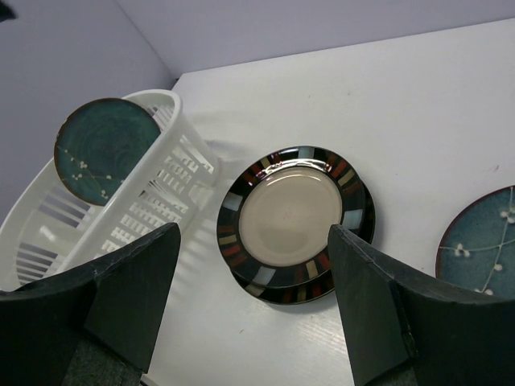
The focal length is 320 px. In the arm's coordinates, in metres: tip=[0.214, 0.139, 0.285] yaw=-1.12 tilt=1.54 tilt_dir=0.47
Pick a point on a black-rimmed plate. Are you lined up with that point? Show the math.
Black-rimmed plate: pixel (279, 209)
Spot straight below the gripper: (378, 346)
Offset right in the image ≈ -0.103 m
Offset up in the image ≈ 0.196 m
Image right, in the arm's axes = (cos(yaw), sin(yaw)) = (cos(-1.12), sin(-1.12)) = (0.436, -0.900)
Image up, in the arm's axes = (-sin(yaw), cos(yaw)) = (0.900, 0.436)
Move = offset right × image right + offset up × image up = -0.103 × (0.436, -0.900) + 0.196 × (0.900, 0.436) = (0.131, 0.178) m
Target = tip + move = (0.214, 0.139) + (0.131, 0.178) = (0.345, 0.317) m
Length of the move = √(0.131² + 0.178²) = 0.221 m
Lined up (within 0.02 m)? 0.221 ≥ 0.02, so no
